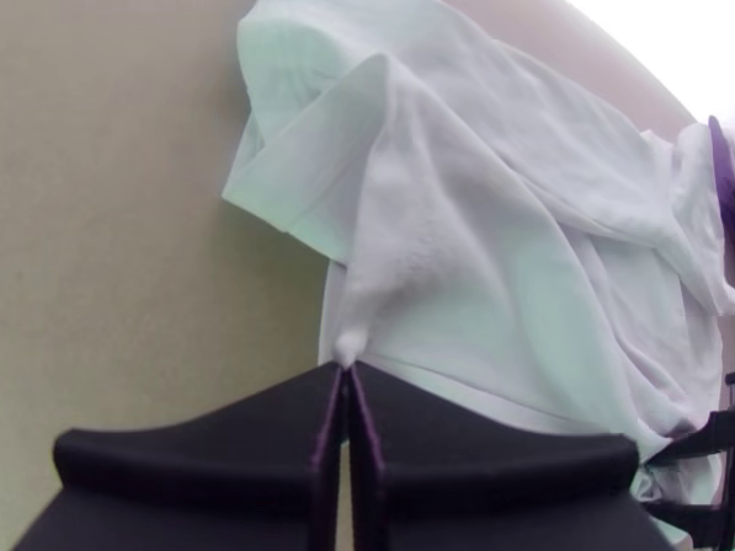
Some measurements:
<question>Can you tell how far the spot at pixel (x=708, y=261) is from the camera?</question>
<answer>36 centimetres.</answer>
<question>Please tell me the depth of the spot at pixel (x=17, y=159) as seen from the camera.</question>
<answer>12 centimetres.</answer>
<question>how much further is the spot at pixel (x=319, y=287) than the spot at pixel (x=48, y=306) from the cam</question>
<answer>5 centimetres.</answer>
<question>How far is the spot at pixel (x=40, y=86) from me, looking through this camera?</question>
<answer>13 centimetres.</answer>
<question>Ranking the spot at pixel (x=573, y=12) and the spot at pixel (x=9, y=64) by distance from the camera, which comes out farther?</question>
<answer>The spot at pixel (x=573, y=12).</answer>
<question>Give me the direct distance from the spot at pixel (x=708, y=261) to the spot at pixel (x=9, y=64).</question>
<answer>60 centimetres.</answer>
